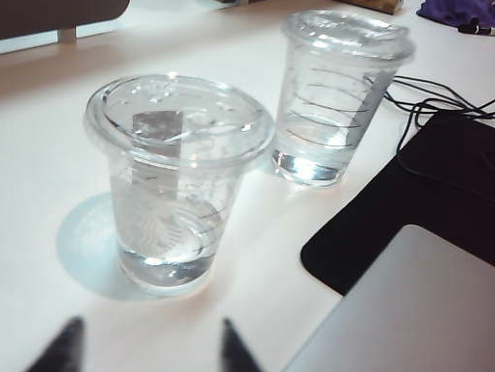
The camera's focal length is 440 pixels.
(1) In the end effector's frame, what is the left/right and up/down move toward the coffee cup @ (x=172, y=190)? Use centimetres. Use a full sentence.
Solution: In the end effector's frame, pointing the fingers straight at the coffee cup @ (x=172, y=190) calls for a shift of 0.3 centimetres to the left and 3.7 centimetres down.
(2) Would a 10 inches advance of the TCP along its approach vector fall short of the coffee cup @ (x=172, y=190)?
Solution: no
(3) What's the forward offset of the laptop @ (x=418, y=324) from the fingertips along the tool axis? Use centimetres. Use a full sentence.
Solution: The gripper's remaining advance to be level with the laptop @ (x=418, y=324) is 9.9 centimetres.
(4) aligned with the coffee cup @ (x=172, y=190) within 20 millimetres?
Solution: no
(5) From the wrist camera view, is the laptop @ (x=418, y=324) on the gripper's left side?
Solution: no
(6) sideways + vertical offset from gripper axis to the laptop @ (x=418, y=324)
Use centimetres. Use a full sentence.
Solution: Aligning the claw with the laptop @ (x=418, y=324) in the gripper's own frame takes 12.7 centimetres to the right and 11.0 centimetres down.
